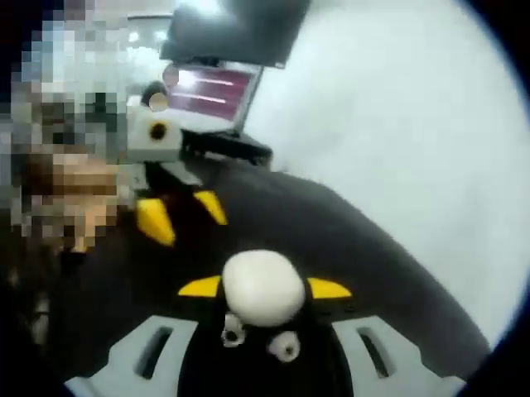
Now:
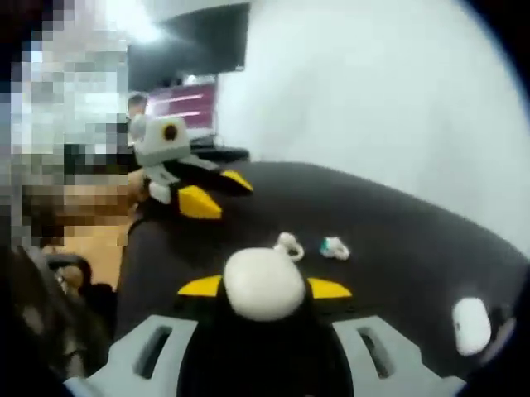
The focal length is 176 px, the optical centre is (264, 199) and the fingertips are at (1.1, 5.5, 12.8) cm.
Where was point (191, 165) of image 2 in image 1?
[170, 173]
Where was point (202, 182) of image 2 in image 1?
[172, 196]
